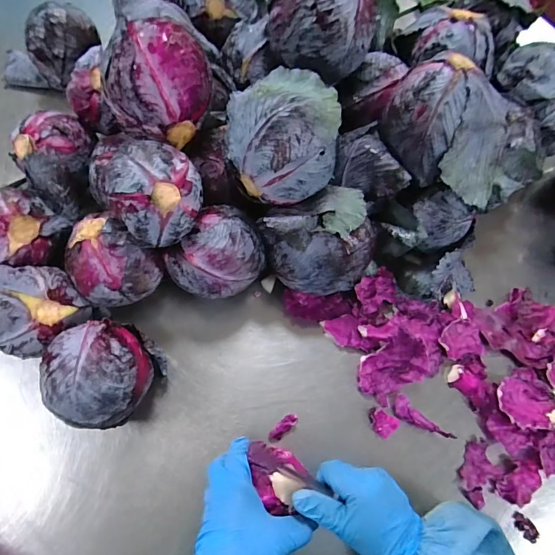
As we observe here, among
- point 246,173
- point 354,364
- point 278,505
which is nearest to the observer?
point 278,505

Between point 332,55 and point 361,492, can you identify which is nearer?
point 361,492

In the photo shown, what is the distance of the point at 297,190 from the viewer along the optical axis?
44.0 cm

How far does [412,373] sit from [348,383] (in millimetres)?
84

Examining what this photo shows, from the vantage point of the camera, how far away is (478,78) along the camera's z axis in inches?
17.92

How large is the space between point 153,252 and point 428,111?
36.6cm

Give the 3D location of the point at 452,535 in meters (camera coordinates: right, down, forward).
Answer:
(0.159, 0.236, 0.350)

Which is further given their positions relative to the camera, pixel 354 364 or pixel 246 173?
pixel 354 364

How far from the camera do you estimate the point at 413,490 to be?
48.0 centimetres

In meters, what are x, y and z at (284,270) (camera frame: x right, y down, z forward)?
(0.009, -0.008, 0.494)

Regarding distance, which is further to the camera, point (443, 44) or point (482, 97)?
point (443, 44)

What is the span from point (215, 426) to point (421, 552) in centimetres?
26.4

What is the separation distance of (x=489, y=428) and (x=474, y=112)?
1.285 feet

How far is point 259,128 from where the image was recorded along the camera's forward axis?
1.345 ft

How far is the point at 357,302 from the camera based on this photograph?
546mm

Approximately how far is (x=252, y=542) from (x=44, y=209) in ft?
1.518

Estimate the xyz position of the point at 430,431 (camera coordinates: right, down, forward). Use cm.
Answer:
(19.7, 19.9, 49.7)

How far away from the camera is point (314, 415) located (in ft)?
1.672

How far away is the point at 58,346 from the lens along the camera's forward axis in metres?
0.403

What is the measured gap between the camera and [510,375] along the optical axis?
21.31 inches

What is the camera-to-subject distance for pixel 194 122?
1.499 feet

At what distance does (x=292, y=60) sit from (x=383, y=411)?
473mm

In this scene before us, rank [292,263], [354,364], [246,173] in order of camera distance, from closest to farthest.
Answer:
[246,173], [292,263], [354,364]
